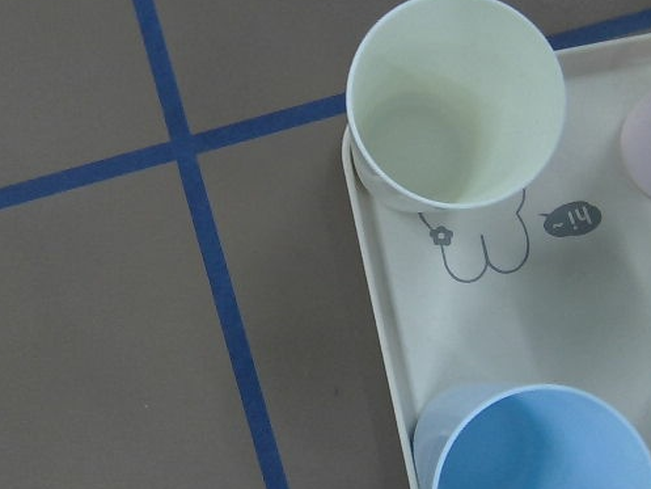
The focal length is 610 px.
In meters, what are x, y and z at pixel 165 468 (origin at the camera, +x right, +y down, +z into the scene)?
(-0.072, 0.101, 0.273)

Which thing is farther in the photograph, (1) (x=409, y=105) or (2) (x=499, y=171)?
(1) (x=409, y=105)

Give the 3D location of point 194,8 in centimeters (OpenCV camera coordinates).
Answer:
(-6.4, -11.5, 29.5)

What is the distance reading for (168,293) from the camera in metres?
0.28

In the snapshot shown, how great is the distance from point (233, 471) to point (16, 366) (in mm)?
110

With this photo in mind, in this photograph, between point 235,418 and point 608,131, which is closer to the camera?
point 235,418

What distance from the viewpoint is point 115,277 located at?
0.921 feet

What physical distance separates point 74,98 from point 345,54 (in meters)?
0.13

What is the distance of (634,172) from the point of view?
28.9 cm

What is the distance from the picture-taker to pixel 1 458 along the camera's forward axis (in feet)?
0.89

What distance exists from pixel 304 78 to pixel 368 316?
11.8 centimetres

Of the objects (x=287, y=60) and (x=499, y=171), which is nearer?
(x=499, y=171)

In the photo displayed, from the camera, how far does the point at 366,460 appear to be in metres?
0.28

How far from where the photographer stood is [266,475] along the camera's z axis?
0.28 m

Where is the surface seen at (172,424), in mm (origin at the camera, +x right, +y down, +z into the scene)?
(-70, 82, 275)

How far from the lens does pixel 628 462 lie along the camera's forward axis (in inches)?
8.53

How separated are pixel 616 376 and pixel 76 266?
0.839 ft

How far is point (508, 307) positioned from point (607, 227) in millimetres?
62

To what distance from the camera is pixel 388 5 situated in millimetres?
301

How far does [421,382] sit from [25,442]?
0.18 m

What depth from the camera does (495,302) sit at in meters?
0.29
